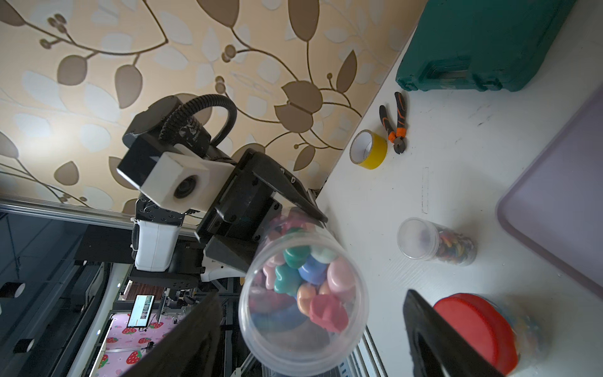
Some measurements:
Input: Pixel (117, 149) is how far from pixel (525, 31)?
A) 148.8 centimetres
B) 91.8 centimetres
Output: B) 91.8 centimetres
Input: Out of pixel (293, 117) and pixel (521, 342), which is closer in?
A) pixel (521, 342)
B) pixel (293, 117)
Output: A) pixel (521, 342)
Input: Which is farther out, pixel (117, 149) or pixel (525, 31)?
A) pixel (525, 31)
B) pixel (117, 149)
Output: B) pixel (117, 149)
